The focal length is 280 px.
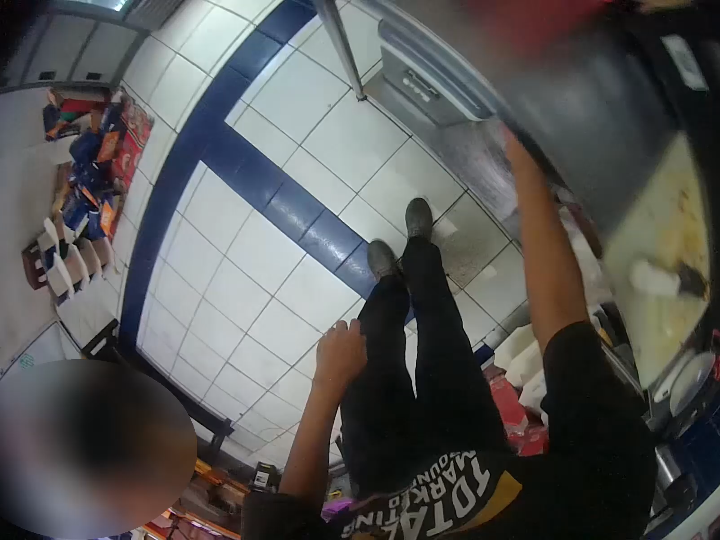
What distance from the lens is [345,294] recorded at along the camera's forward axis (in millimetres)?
1192

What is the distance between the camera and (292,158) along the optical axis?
1.00m

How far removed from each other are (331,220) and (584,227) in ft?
3.10

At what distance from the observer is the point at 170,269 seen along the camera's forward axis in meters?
1.24

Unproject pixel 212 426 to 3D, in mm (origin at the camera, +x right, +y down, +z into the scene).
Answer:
(-1233, 1262, 1762)

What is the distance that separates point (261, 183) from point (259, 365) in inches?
39.09

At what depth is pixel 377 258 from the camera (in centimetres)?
110.8

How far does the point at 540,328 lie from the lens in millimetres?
291

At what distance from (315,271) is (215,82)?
979 millimetres

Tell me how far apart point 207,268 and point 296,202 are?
1.892 feet

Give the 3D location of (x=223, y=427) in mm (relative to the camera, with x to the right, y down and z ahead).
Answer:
(-1103, 1237, 1744)

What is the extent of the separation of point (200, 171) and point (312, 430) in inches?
45.68

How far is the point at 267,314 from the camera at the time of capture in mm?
1285

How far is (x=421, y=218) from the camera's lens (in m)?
1.05

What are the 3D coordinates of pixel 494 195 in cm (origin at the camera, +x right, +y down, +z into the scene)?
(46.9, -26.4, 87.1)

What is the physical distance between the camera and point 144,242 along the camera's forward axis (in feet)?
3.87

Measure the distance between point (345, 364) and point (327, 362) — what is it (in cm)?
2.9

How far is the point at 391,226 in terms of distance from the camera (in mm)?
1058
